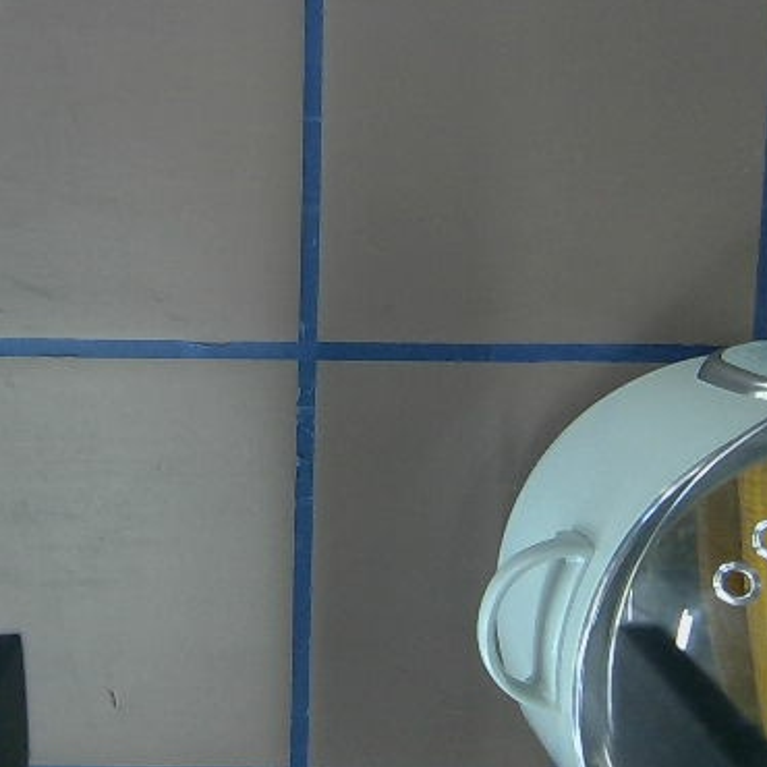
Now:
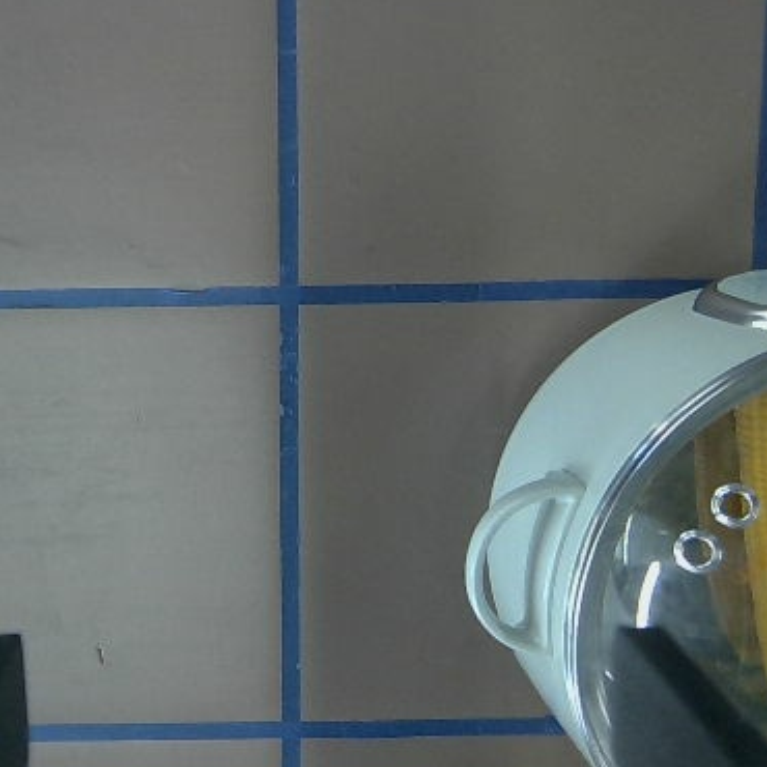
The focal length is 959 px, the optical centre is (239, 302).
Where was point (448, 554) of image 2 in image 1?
[457, 609]
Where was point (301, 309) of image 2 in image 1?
[319, 365]
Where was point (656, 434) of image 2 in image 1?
[663, 497]
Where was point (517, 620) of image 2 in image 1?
[525, 675]
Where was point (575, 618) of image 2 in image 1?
[583, 673]
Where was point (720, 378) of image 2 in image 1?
[725, 443]
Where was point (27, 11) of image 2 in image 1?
[66, 74]
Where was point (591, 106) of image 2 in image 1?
[602, 178]
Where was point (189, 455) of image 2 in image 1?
[207, 503]
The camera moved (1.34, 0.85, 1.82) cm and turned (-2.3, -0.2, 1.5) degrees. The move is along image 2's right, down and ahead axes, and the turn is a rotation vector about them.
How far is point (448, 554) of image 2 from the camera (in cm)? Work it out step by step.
Same point in image 1: (457, 609)
Lens distortion: small
Corrected for the turn = (457, 609) rotated by (2.3, 0.2, -1.5) degrees = (465, 562)
Shift in x = 465 - 448 = 17 px
Pixels from centre = 465 - 239 = 226 px
Depth = (focal length × move right - pixels from centre × move ahead) / shift = (959 × 1.34 - 226 × 1.82) / 17 = (1285.06 - 411.32) / 17 = 873.74 / 17 = 51.4 cm
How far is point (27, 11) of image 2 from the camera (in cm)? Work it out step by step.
Same point in image 1: (66, 74)
Lens distortion: small
Corrected for the turn = (66, 74) rotated by (2.3, 0.2, -1.5) degrees = (61, 38)
Shift in x = 61 - 27 = 34 px
Pixels from centre = 61 - 239 = -178 px
Depth = (focal length × move right - pixels from centre × move ahead) / shift = (959 × 1.34 - (-178) × 1.82) / 34 = (1285.06 - (-323.96)) / 34 = 1609.02 / 34 = 47.3 cm
